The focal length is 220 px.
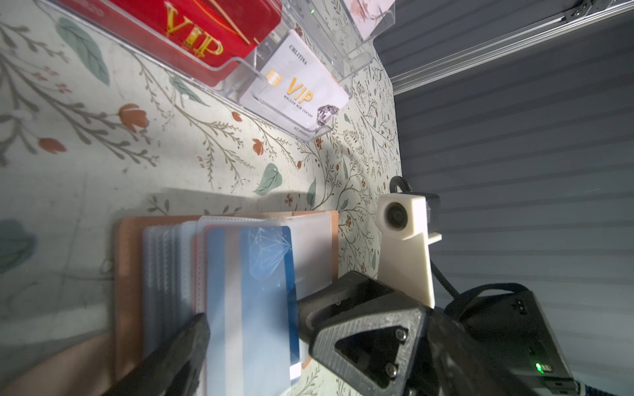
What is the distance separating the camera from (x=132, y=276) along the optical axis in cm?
9.1

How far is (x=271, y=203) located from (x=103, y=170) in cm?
10.1

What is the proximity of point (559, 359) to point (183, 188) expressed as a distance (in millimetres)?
270

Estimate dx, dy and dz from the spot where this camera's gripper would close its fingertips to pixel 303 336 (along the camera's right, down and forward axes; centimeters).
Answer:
(-0.8, 3.1, 4.6)

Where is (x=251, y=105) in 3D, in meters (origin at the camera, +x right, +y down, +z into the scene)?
(-0.047, -0.063, 0.159)

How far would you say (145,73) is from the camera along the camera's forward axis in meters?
0.11

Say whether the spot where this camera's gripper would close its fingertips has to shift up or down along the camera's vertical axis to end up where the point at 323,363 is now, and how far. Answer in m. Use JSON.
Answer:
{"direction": "down", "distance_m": 0.034}

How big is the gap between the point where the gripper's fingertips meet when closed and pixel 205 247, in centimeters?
5.8

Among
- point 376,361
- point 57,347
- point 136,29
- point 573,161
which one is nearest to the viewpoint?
point 57,347

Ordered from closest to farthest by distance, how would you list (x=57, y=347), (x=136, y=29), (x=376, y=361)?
(x=57, y=347) → (x=136, y=29) → (x=376, y=361)

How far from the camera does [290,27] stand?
13.6 centimetres

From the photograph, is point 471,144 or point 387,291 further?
point 471,144

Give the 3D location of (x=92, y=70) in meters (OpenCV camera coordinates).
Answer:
(-0.094, -0.050, 0.093)

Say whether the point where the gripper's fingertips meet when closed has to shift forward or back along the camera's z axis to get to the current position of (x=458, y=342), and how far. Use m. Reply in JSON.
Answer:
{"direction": "back", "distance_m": 0.020}

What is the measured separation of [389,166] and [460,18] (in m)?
0.37

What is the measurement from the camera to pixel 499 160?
58.9cm

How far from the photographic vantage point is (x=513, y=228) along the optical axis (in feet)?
1.85

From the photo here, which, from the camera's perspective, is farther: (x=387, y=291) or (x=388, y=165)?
(x=388, y=165)

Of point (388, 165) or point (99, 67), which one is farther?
point (388, 165)

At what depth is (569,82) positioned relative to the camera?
0.53 meters

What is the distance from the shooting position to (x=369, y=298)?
182mm

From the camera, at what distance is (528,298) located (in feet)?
0.59

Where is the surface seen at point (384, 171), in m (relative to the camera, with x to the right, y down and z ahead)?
(0.148, -0.055, 0.489)

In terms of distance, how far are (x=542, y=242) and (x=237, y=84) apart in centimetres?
73.3

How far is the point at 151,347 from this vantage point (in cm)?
8.8

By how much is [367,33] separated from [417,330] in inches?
8.95

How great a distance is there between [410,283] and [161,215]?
17.9cm
